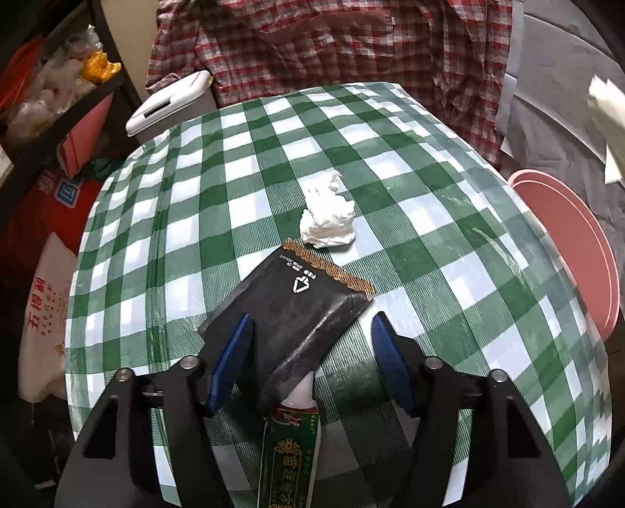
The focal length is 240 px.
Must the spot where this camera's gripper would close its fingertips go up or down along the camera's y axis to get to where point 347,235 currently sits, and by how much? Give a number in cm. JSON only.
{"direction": "up", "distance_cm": 4.6}

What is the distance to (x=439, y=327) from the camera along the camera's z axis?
0.119 metres

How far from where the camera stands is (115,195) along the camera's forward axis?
0.760 feet

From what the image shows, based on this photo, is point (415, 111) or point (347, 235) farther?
point (415, 111)

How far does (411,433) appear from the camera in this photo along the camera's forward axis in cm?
9.1

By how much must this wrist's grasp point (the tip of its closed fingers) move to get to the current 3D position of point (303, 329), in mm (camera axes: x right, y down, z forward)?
(-5, 3, -15)

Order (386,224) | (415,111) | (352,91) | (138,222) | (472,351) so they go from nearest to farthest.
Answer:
(472,351)
(386,224)
(138,222)
(415,111)
(352,91)

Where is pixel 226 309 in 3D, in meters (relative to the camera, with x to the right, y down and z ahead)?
(-0.052, 0.033, 0.135)

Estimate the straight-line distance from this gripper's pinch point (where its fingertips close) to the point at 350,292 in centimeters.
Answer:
2.6

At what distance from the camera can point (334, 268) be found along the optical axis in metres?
0.136

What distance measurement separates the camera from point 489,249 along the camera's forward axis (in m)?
0.137

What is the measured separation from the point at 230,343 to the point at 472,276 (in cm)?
14.4

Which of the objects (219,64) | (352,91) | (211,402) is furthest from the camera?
(219,64)

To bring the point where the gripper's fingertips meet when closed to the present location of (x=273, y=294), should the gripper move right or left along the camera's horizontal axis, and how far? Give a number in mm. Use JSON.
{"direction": "left", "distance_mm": 22}

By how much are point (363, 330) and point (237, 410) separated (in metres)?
0.084

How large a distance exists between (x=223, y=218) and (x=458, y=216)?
0.181 meters

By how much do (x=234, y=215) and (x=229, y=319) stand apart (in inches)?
3.39

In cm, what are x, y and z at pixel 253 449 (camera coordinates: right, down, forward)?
(-3.2, 10.4, 9.4)

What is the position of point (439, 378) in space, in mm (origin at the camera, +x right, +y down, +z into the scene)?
(42, 41, 64)

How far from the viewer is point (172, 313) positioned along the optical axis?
0.142 metres

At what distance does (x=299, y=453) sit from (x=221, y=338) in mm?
71

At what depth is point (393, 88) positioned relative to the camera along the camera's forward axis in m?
0.287

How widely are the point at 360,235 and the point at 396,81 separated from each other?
1.783 ft

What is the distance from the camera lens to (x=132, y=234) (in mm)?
188

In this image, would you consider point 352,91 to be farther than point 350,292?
Yes

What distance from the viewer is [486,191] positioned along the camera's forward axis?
16.0 centimetres

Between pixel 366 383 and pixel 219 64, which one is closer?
pixel 366 383
